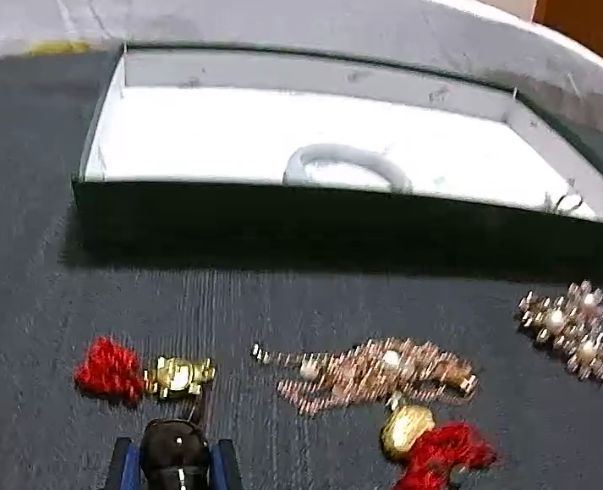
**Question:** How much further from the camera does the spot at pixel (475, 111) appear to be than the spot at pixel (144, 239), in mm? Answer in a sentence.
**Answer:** The spot at pixel (475, 111) is farther from the camera than the spot at pixel (144, 239) by 223 mm.

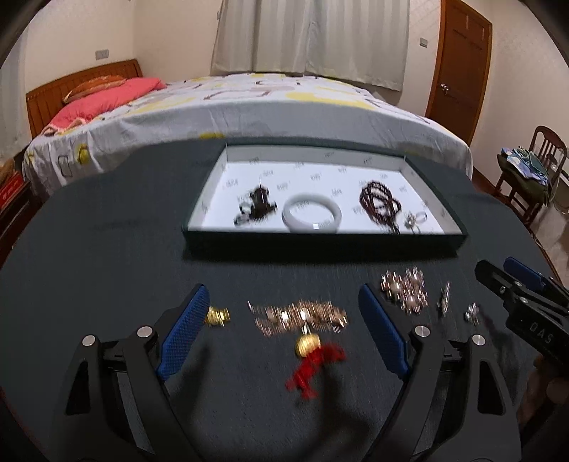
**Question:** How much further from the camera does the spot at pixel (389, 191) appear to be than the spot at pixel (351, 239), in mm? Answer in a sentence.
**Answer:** The spot at pixel (389, 191) is farther from the camera than the spot at pixel (351, 239) by 94 mm.

